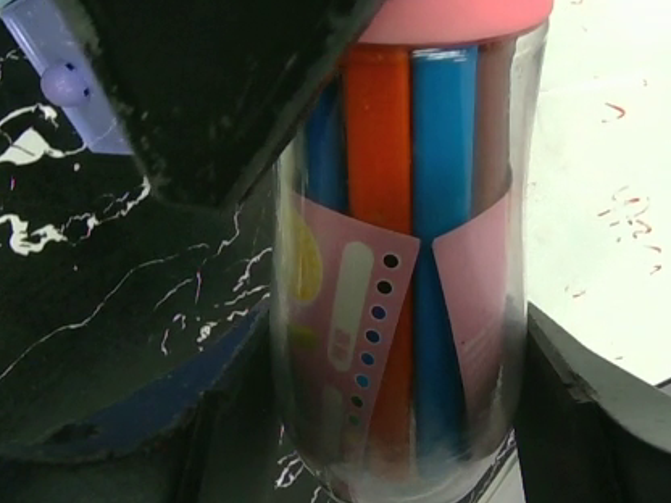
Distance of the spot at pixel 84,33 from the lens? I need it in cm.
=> around 7.3 centimeters
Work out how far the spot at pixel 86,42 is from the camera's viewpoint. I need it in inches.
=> around 2.9 inches
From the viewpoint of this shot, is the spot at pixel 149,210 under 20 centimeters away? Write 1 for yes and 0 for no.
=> 0
